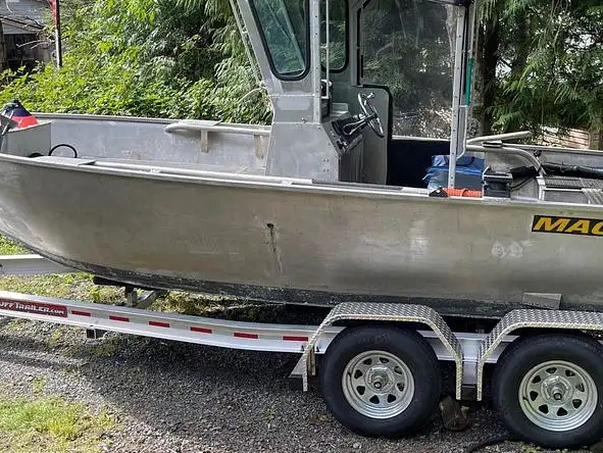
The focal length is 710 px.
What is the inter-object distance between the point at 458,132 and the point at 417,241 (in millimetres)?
693

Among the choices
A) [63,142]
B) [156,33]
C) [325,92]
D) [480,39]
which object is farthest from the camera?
[156,33]

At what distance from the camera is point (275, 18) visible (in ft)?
14.3

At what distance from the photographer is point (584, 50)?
22.4 feet

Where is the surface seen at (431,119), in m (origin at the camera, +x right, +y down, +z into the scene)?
(0.92, -0.75, 4.97)

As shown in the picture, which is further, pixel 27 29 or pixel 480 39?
pixel 27 29

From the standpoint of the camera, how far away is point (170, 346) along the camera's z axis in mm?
5163

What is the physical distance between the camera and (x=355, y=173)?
480 cm

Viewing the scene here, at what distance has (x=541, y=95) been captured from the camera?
23.1ft

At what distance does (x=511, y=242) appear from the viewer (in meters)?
3.64

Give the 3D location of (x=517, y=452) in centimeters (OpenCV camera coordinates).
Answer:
(118, 123, 377)

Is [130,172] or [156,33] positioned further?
[156,33]

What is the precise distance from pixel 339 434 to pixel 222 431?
666mm

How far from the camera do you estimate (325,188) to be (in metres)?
3.72

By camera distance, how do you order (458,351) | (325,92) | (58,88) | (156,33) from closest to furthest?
(458,351), (325,92), (58,88), (156,33)

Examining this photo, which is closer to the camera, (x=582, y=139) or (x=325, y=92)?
(x=325, y=92)

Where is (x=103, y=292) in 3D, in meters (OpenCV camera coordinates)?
(-1.63, 0.55, 6.08)

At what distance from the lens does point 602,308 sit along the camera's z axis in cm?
378

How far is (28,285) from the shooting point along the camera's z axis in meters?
6.25

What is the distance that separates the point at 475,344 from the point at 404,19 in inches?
89.4

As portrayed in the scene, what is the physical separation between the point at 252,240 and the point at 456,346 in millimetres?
1272

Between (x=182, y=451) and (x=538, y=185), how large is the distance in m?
2.57

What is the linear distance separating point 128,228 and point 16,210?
2.85 ft
